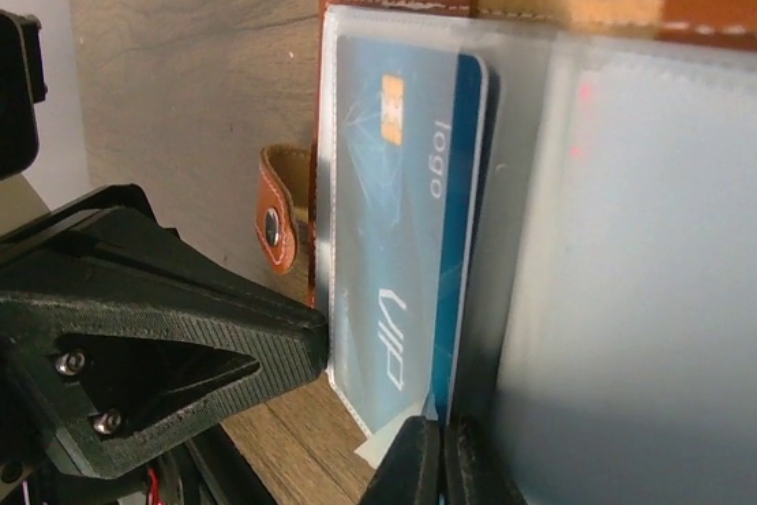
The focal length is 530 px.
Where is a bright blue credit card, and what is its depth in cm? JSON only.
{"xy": [411, 103], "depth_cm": 9.1}
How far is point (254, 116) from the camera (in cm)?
18.1
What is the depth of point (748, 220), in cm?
5.8
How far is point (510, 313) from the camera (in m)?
0.09
